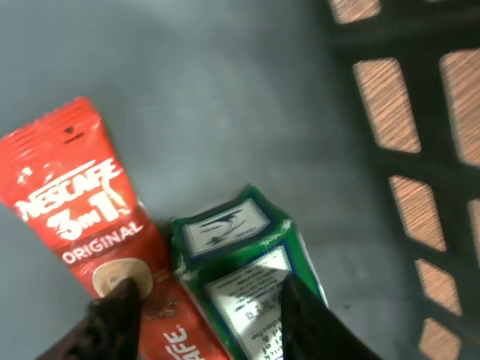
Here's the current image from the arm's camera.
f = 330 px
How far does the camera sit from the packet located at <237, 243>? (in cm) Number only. 8.4
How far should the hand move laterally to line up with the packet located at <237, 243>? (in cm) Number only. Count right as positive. +0.8
